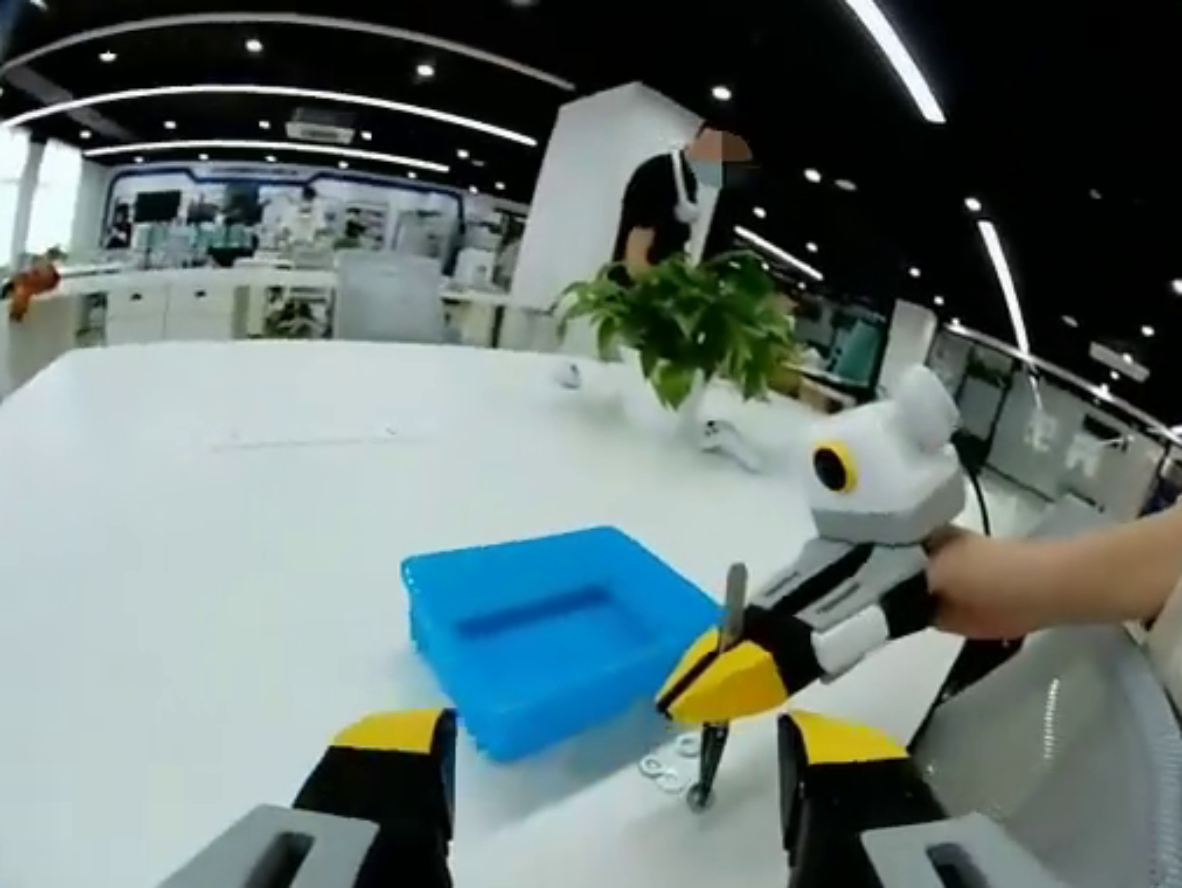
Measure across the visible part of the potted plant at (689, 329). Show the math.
Actual span ≈ 33.1 cm
Edge pixels: (596, 342), (791, 315)
Apparent span = √((791 − 596)² + (342 − 315)²) = 197 px
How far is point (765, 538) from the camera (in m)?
0.543
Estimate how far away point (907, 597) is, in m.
0.186
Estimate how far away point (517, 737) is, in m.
0.203
